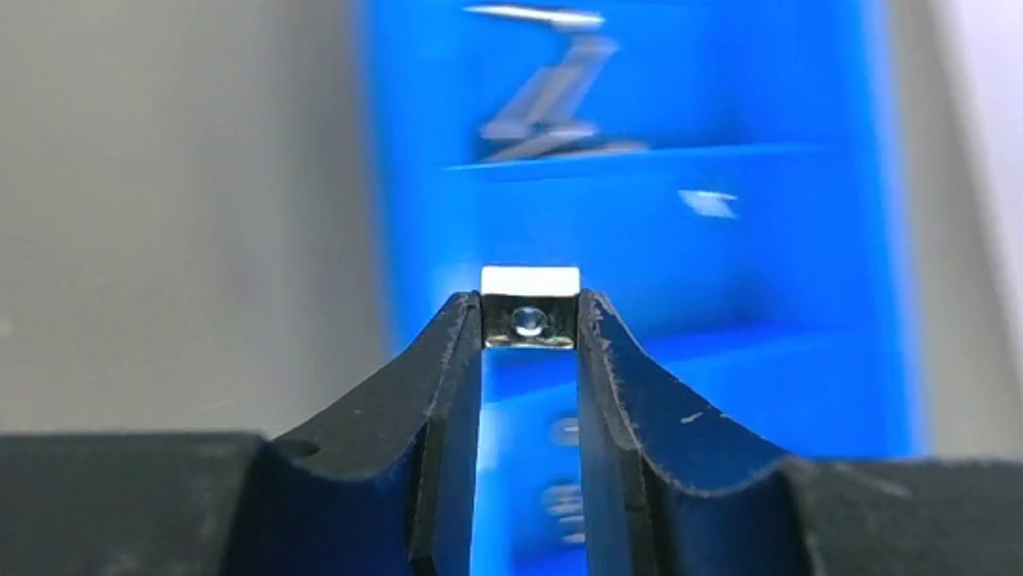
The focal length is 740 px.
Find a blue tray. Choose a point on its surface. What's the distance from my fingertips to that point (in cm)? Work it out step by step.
Where the fingertips would meet: at (527, 310), depth ≈ 14.9 cm
Blue tray: at (736, 238), depth ≈ 35.6 cm
Ahead = object depth − fingertip depth = 35.6 − 14.9 = 20.7 cm
Right of the fingertips ≈ 10.2 cm
Down from the fingertips ≈ -0.8 cm
Straight-line distance = √(ahead² + right² + down²) = √(20.7² + 10.2² + (-0.8)²) = 23.1 cm
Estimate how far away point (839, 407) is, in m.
0.308
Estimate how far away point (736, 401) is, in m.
0.356
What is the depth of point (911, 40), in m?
0.445
